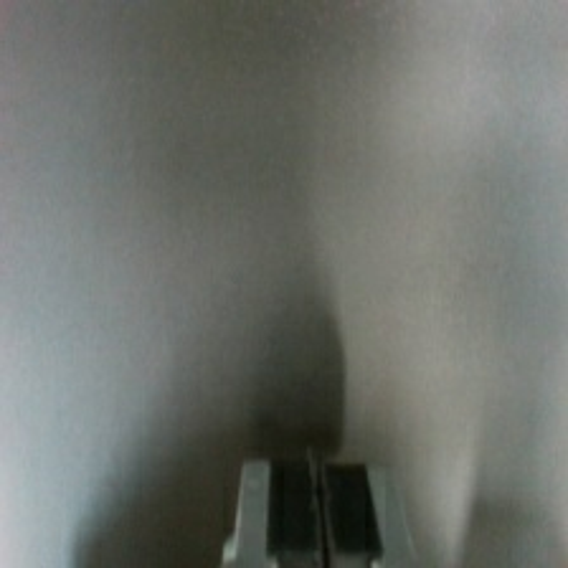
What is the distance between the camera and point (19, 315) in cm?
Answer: 7.9
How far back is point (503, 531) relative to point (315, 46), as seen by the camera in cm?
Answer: 2.3
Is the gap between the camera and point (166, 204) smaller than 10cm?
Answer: yes
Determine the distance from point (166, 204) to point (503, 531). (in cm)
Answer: 8.8
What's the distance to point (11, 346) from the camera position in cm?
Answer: 8.0
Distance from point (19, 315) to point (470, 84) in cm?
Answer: 9.1
